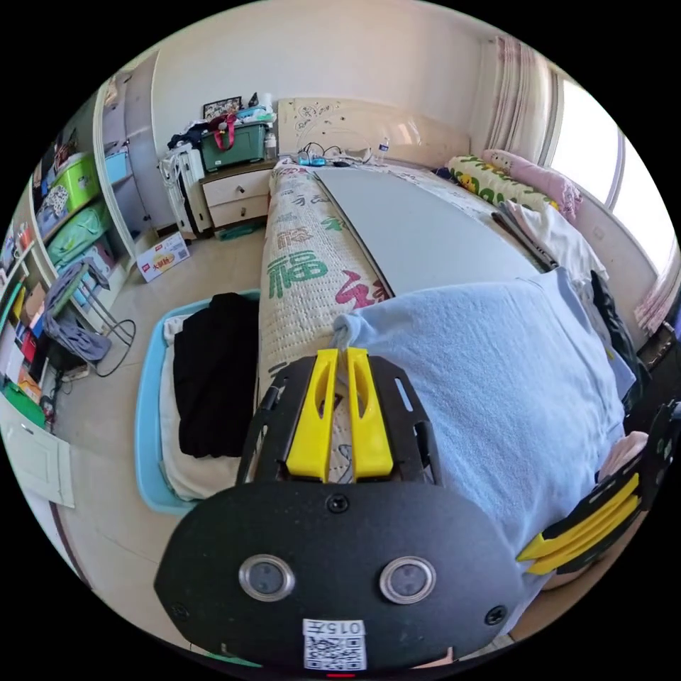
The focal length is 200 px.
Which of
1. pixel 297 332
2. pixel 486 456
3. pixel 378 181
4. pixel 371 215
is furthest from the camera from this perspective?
pixel 378 181

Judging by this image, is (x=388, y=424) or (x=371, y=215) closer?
(x=388, y=424)

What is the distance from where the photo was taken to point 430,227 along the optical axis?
0.38 m

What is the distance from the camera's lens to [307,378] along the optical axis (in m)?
0.10

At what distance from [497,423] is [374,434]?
11.7 centimetres

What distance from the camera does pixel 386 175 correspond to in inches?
31.82

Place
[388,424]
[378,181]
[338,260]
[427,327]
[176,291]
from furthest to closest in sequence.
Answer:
1. [176,291]
2. [378,181]
3. [338,260]
4. [427,327]
5. [388,424]

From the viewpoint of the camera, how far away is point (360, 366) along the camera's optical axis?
106mm

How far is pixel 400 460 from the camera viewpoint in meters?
0.06

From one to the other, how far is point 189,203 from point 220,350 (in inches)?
55.56

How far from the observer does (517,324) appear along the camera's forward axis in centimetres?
17.0

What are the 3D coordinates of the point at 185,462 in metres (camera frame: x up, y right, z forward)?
(-0.244, -0.335, 0.296)

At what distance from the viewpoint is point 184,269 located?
102.7 centimetres

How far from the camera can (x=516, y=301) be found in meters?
0.18

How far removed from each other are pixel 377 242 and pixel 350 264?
0.249ft

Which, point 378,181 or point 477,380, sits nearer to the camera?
point 477,380

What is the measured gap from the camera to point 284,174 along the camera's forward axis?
0.77m

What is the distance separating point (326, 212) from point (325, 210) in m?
0.02

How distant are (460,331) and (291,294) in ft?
0.64

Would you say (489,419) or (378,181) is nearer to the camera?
(489,419)

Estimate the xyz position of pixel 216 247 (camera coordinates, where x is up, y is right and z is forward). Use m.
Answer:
(0.722, -0.918, 1.158)

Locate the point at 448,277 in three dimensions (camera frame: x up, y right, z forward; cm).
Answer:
(10.5, 15.6, 26.2)

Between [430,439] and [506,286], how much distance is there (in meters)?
0.24
